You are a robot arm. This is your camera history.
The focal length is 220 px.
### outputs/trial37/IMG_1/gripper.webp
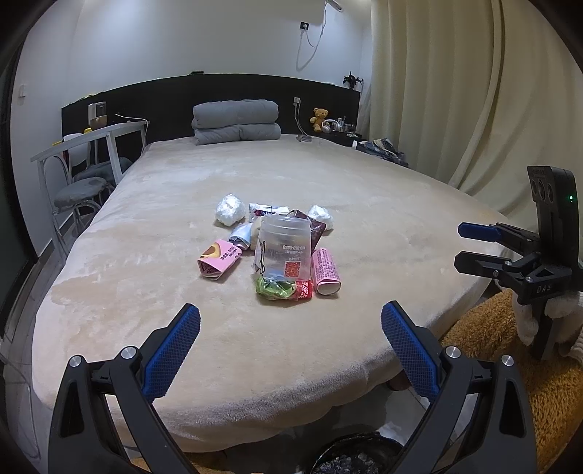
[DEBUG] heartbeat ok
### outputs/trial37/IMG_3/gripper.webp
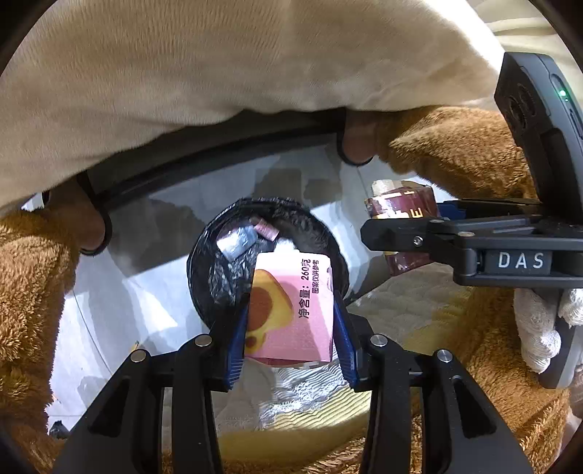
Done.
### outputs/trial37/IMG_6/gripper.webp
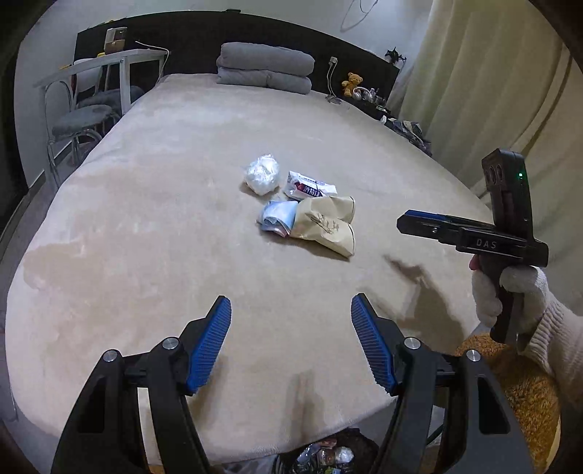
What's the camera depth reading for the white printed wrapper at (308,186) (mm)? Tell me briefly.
Roughly 305 millimetres from the viewpoint.
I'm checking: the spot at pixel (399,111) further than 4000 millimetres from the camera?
No.
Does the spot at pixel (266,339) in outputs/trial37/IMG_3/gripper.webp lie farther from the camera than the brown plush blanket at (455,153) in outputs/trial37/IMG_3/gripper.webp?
No.
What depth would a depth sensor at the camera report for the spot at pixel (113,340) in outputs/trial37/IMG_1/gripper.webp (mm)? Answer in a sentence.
I'd say 170 millimetres.
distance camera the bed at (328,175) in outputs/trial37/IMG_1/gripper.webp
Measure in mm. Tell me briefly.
Roughly 729 millimetres from the viewpoint.
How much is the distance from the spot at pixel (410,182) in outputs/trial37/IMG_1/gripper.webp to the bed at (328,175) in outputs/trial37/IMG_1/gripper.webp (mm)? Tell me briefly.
Roughly 401 millimetres in a straight line.
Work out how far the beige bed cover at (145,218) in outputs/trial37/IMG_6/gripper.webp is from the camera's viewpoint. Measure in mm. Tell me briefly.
Roughly 226 millimetres from the viewpoint.
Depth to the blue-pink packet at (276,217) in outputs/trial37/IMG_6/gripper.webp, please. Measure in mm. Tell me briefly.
Somewhere near 251 millimetres.
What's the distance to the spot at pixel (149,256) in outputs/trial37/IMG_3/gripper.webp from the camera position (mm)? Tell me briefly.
Estimated at 394 millimetres.
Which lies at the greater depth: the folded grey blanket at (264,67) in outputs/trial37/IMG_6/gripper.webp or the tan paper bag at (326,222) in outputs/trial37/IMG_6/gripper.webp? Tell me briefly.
The folded grey blanket, by depth.
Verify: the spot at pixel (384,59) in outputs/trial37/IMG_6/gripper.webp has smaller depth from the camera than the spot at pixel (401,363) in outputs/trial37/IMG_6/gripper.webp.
No.
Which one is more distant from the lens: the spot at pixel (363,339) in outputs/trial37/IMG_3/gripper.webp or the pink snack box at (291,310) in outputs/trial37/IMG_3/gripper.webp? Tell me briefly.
Looks like the pink snack box at (291,310) in outputs/trial37/IMG_3/gripper.webp.
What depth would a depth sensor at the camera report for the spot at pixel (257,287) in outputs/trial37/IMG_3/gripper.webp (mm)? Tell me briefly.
109 millimetres or so.
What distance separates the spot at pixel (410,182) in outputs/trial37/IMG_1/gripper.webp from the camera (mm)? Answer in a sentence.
That's 850 millimetres.
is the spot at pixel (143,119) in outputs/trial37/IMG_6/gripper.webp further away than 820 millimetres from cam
No.
